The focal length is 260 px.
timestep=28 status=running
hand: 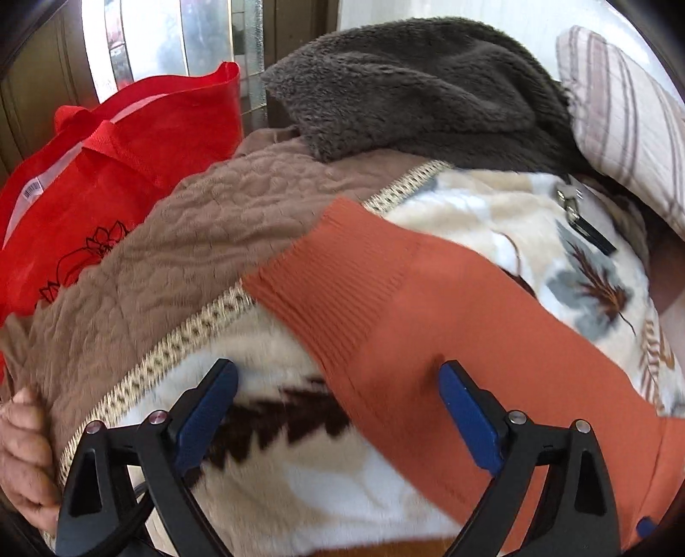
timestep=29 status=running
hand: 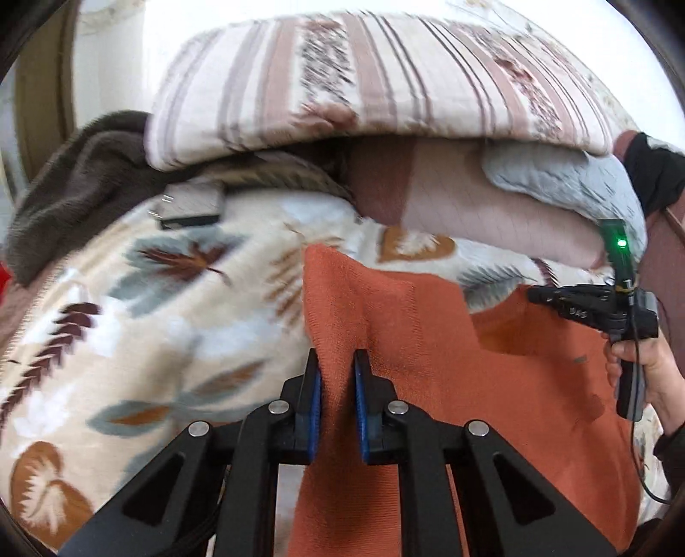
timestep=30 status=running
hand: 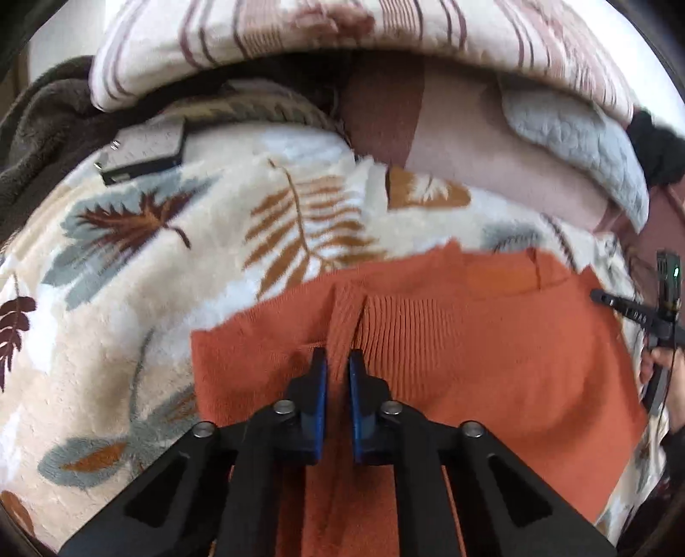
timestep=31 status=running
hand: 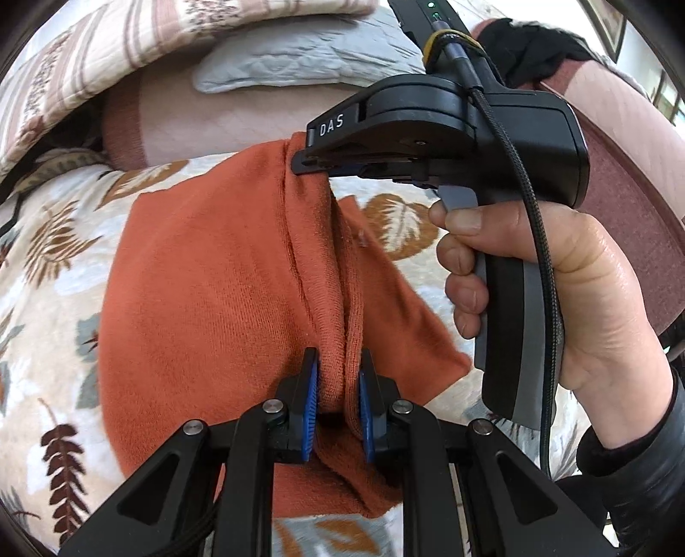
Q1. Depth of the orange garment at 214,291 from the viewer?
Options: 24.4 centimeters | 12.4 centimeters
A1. 12.4 centimeters

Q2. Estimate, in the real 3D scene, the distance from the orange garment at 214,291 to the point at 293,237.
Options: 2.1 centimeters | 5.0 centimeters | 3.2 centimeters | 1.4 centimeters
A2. 5.0 centimeters

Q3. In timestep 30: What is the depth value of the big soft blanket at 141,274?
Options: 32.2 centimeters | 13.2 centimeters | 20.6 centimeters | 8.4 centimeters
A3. 13.2 centimeters

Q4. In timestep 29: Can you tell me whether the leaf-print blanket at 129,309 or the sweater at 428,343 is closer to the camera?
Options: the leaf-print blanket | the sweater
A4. the sweater

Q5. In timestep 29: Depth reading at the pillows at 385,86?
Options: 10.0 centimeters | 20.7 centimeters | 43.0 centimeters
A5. 20.7 centimeters

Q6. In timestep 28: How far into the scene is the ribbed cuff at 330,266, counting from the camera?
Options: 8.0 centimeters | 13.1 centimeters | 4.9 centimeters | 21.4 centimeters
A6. 13.1 centimeters

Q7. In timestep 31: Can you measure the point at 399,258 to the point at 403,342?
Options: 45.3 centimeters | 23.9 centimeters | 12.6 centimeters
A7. 12.6 centimeters

